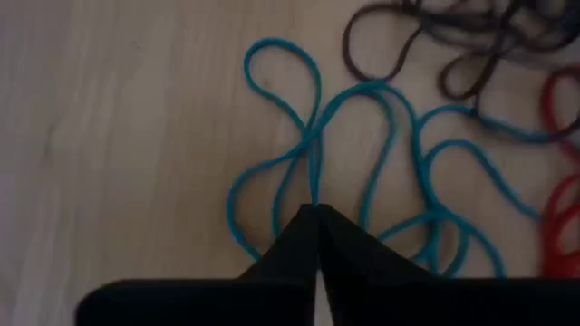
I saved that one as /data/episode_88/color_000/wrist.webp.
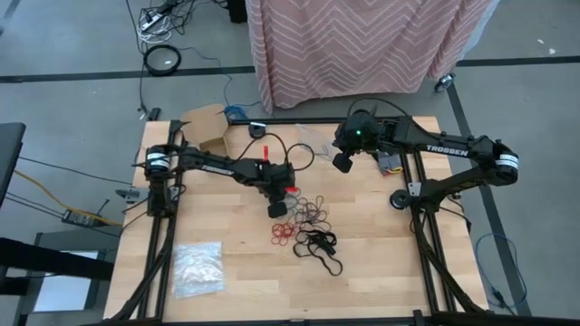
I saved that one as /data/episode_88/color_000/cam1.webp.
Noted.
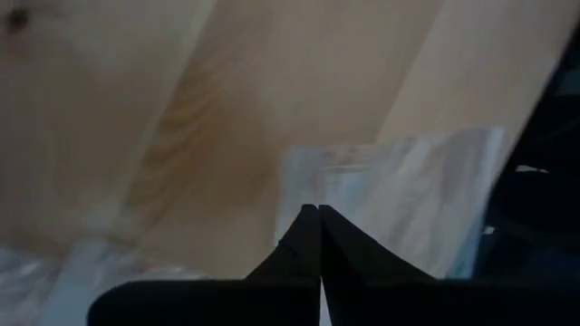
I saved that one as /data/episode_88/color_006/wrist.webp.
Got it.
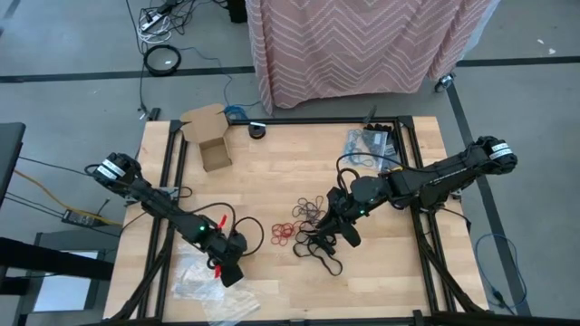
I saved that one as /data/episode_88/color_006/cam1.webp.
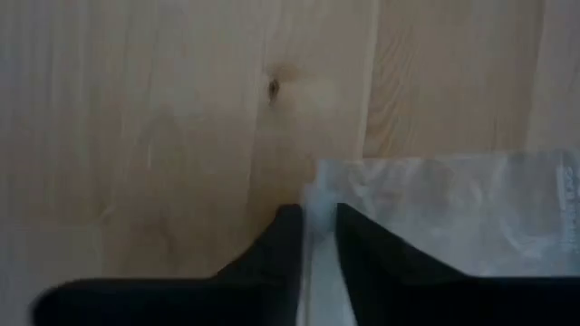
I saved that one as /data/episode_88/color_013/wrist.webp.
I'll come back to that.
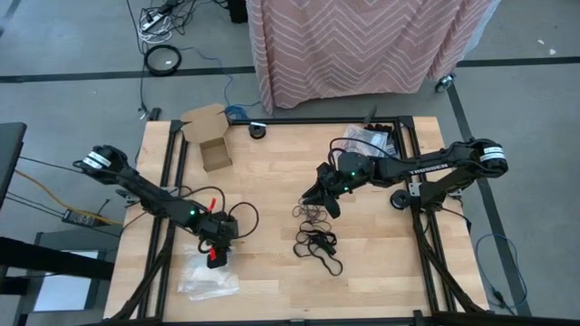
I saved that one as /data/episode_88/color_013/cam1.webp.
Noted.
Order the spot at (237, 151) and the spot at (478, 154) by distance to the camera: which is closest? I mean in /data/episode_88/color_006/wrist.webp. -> the spot at (237, 151)
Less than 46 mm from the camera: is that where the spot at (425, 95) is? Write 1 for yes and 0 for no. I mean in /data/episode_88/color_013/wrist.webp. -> 0
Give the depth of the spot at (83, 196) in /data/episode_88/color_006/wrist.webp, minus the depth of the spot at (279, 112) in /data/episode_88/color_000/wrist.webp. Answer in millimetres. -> -30 mm
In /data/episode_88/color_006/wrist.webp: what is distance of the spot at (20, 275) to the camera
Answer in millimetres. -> 83 mm
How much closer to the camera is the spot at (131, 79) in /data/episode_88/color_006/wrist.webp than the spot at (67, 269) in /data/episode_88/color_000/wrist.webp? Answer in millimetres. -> 27 mm
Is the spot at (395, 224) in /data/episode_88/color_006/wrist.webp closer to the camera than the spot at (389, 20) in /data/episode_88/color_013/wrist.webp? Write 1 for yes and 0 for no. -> 0
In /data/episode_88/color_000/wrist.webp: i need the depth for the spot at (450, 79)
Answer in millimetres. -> 119 mm
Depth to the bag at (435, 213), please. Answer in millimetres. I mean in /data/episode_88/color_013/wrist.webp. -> 116 mm
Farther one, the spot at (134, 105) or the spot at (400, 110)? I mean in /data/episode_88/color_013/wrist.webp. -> the spot at (400, 110)
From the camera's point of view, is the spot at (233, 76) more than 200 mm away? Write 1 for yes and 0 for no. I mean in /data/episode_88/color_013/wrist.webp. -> 0
